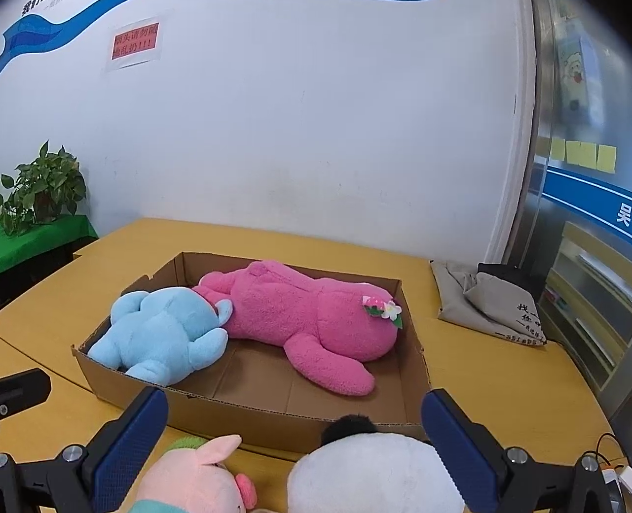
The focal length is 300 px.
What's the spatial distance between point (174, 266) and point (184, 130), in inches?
I get 25.2 in.
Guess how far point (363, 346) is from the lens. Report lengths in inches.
Roughly 16.4 in from the viewpoint.
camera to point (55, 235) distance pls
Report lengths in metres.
0.933 m, roughly.
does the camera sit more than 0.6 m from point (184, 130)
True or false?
True
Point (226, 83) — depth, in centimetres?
87.2 cm.
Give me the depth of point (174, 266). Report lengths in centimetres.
Roughly 55.0 cm.
